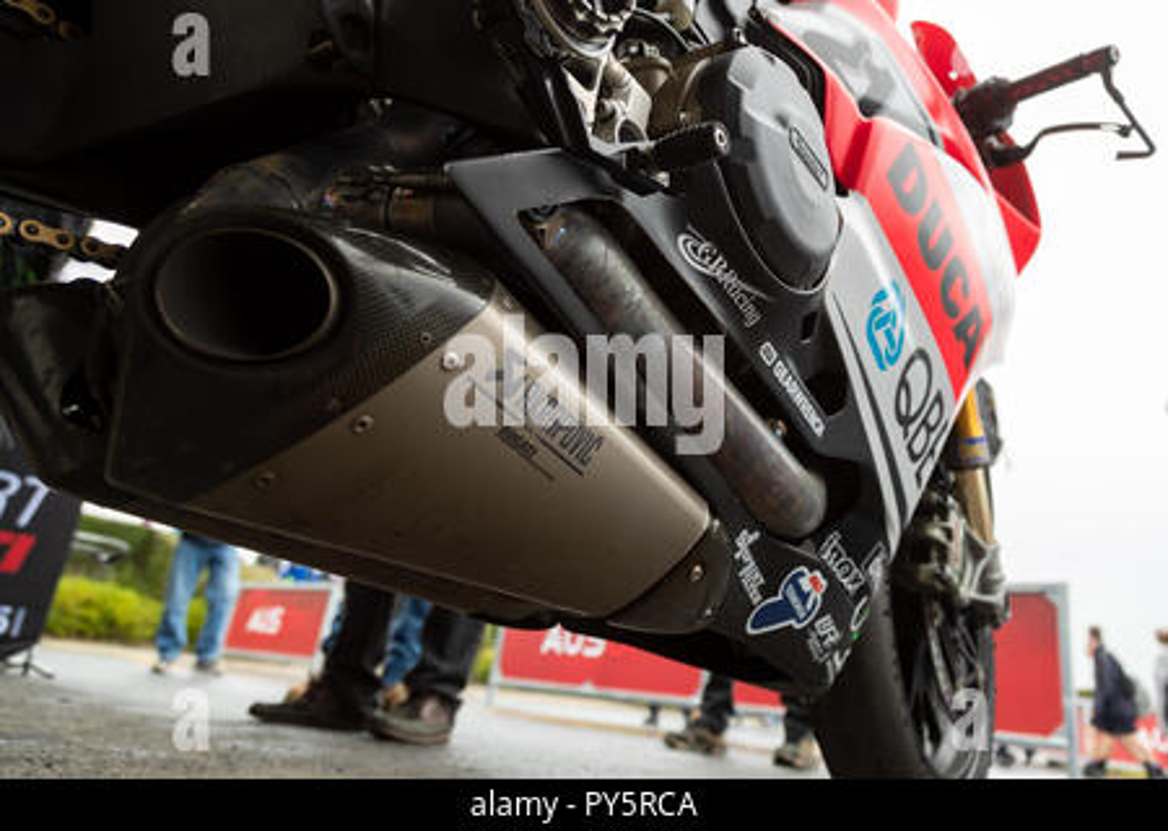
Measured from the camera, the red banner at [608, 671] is 137.4 inches away.
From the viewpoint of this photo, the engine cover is 32.0 inches away.
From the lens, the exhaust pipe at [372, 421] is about 26.9 inches away.
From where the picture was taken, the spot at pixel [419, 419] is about 27.2 inches away.
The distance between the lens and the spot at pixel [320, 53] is 29.1 inches.
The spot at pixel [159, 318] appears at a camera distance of 26.1 inches.
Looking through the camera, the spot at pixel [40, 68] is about 30.6 inches away.
